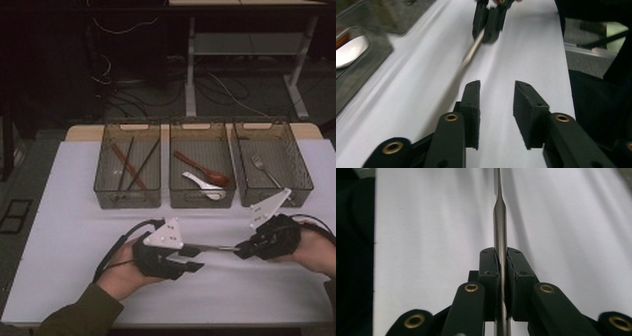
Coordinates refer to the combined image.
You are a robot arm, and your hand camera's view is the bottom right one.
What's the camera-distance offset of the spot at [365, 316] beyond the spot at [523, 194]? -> 5.8 cm
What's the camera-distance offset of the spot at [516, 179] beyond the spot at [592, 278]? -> 4.0 cm
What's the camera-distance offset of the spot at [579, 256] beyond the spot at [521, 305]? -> 7.5 cm
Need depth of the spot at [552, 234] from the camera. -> 16.0 cm
